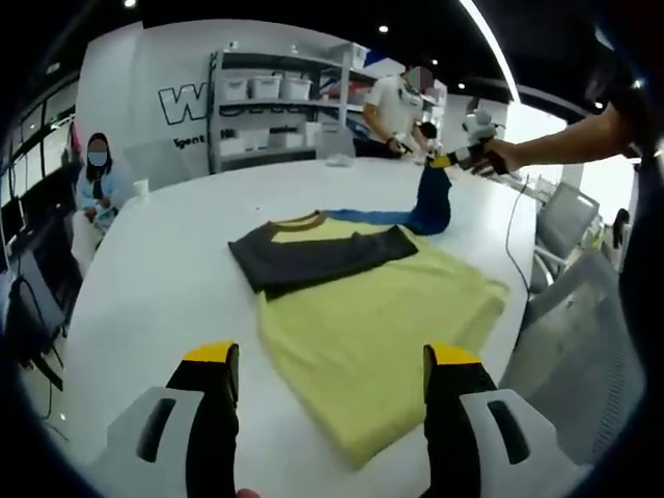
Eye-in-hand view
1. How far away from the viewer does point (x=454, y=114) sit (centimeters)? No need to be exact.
420
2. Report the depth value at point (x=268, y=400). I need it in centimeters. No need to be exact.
16
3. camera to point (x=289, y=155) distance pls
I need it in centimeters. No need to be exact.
270
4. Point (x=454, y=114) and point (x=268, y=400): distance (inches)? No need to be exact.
243
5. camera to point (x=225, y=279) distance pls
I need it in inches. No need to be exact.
12
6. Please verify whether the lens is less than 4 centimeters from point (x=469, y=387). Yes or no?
No.
